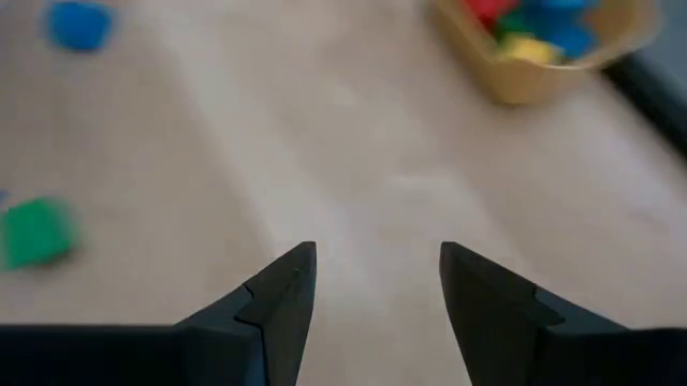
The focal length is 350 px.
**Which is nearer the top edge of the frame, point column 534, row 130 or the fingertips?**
Point column 534, row 130 is closer to the top edge than the fingertips.

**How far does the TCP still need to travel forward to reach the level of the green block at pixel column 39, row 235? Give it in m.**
Roughly 0.087m ahead of the tips.

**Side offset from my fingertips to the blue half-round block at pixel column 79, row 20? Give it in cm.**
Roughly 20.6cm to the left.

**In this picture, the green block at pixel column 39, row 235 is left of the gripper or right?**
It's left for the green block at pixel column 39, row 235.

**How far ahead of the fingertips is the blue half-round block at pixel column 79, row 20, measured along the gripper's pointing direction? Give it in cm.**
About 18.8cm along the axis.

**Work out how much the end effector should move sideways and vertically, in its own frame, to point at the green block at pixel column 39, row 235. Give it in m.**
Shift 0.191m to the left and 0.039m down.

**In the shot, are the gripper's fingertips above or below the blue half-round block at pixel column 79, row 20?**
The gripper's fingertips appear below the blue half-round block at pixel column 79, row 20 in the shot.

